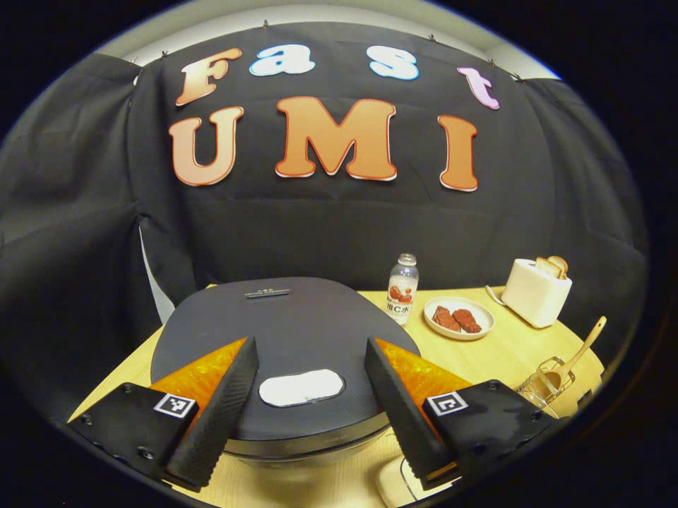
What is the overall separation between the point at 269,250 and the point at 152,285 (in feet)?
1.94

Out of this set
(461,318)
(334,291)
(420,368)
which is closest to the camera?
(420,368)

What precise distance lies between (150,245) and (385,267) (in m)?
0.94

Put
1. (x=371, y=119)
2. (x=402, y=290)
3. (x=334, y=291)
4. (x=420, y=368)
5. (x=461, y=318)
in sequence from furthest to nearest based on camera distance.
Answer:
(x=371, y=119), (x=461, y=318), (x=402, y=290), (x=334, y=291), (x=420, y=368)

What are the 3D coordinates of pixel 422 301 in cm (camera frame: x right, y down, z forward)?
(25.6, 16.0, 63.7)

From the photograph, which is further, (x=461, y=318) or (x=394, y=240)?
(x=394, y=240)

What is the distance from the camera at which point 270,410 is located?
0.10 meters

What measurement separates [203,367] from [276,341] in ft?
0.24

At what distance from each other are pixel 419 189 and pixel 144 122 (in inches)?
43.13

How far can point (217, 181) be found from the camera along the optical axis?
2.061ft

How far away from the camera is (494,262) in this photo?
736 millimetres

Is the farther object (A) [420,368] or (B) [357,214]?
(B) [357,214]

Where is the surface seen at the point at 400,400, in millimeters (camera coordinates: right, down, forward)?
(30, 71, 76)

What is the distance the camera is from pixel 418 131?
1.913 feet

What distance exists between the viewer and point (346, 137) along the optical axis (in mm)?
587

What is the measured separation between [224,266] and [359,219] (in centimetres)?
51.2

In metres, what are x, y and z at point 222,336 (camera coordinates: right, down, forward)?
(-0.094, 0.078, 0.157)

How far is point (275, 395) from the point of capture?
107 millimetres

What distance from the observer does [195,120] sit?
53.3cm

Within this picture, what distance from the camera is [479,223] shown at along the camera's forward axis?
68.6cm

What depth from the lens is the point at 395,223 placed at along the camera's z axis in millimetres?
685

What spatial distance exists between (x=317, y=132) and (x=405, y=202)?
35.6cm
